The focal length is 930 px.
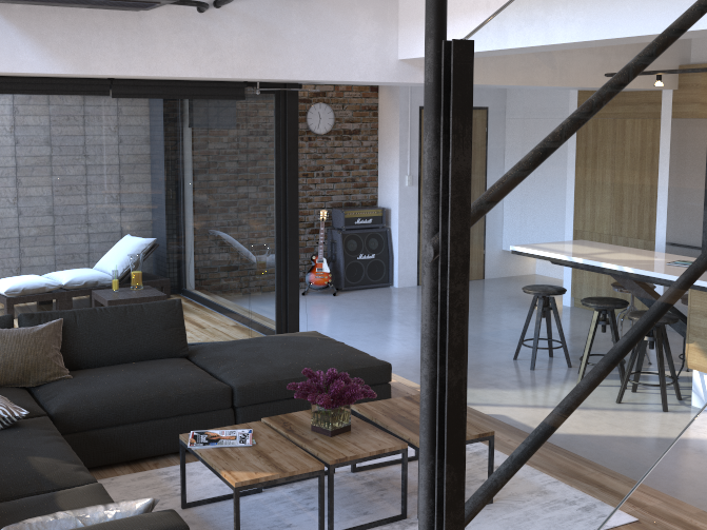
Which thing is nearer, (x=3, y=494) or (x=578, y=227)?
(x=578, y=227)

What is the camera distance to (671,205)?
1.19 m

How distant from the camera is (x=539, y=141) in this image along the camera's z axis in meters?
1.07

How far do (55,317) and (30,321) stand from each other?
0.47 ft

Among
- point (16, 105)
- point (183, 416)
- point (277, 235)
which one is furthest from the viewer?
point (277, 235)

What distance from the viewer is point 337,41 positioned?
6721mm

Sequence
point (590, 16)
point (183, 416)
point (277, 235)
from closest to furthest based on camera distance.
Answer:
point (590, 16)
point (183, 416)
point (277, 235)

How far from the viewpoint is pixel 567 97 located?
108 cm

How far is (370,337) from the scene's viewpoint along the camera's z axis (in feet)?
28.0

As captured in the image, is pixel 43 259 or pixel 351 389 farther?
pixel 43 259

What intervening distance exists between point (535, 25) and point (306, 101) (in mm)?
9747

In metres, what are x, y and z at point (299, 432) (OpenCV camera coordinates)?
(-0.25, 0.76, 4.29)

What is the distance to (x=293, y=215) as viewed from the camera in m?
7.30

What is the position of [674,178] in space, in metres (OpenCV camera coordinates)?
(0.41, -0.11, 1.19)

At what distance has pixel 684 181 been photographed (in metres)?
1.19

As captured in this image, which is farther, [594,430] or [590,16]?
[594,430]

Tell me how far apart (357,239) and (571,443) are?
9707 mm

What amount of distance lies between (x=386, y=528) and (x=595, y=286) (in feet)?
10.4

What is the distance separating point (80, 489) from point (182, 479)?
729 millimetres

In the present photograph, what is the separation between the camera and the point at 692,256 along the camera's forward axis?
48.1 inches

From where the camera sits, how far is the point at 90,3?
5.57m

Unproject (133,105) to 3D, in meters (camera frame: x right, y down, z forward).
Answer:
(-1.64, -1.19, 6.94)

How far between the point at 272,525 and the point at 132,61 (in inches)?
129
